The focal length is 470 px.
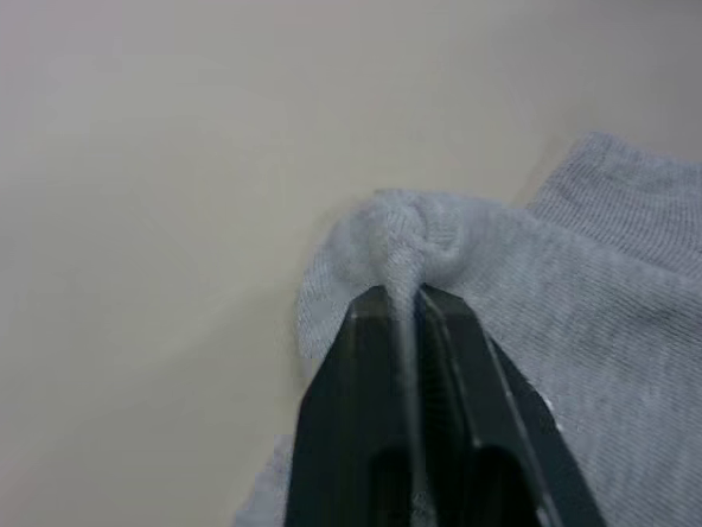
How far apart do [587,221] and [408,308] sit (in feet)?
0.195

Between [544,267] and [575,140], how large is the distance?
4.5 centimetres

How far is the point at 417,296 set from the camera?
3.33 inches

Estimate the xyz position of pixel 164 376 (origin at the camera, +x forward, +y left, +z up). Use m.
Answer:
(0.100, 0.040, -0.024)

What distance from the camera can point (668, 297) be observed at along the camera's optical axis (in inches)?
3.85

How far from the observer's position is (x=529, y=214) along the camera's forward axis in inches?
4.48

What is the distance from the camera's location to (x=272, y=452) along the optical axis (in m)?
0.092

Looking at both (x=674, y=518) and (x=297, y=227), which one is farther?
(x=297, y=227)

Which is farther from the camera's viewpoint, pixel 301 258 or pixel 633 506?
pixel 301 258

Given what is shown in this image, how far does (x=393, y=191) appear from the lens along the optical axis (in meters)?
0.104

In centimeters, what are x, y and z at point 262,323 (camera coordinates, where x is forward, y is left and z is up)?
(10.6, 2.0, -1.4)

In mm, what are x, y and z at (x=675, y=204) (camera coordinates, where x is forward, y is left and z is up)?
(117, -82, 15)

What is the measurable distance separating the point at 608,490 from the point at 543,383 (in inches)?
0.83

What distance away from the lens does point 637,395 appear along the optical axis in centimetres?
9.2

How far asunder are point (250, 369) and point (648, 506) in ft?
0.256

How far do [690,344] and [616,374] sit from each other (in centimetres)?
1.7

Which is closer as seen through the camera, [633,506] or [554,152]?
[633,506]

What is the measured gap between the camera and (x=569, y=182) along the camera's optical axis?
12.1 cm

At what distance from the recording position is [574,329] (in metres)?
0.099

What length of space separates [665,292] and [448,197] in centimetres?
5.0

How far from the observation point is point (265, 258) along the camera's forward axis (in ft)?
0.363
